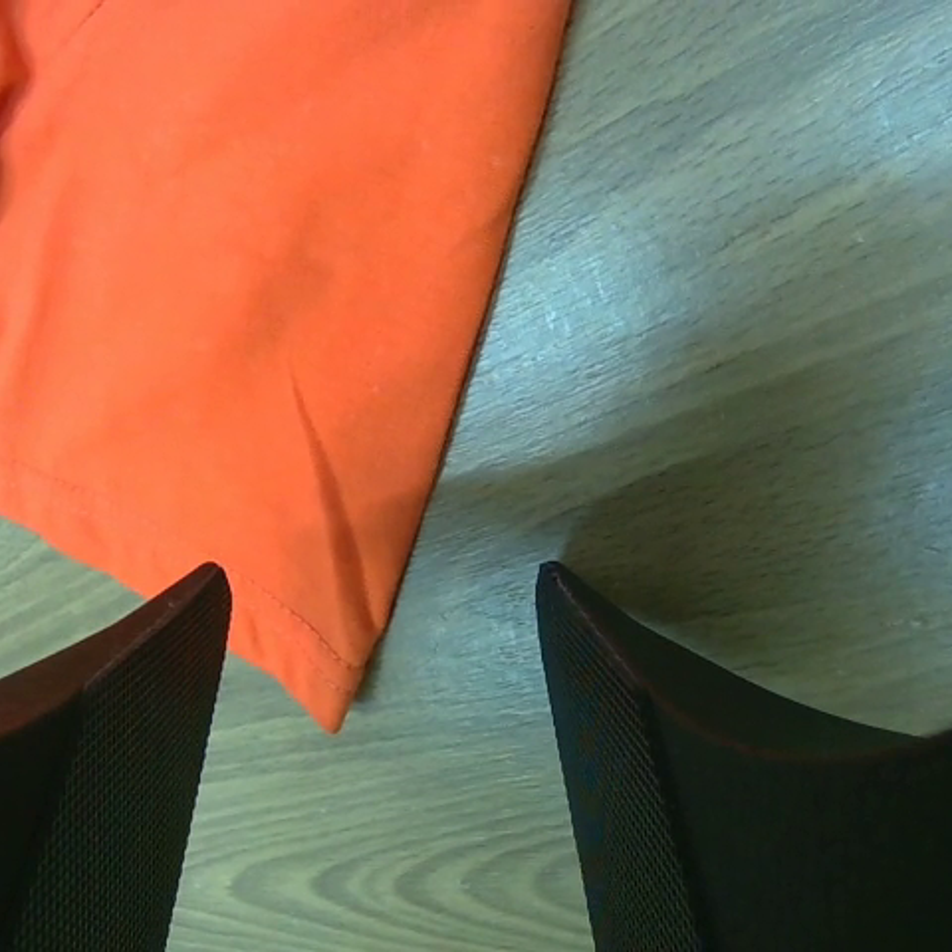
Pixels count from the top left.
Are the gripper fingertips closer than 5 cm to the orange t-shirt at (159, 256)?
no
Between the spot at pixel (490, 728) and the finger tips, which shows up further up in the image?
the finger tips
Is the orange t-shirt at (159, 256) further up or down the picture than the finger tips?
up
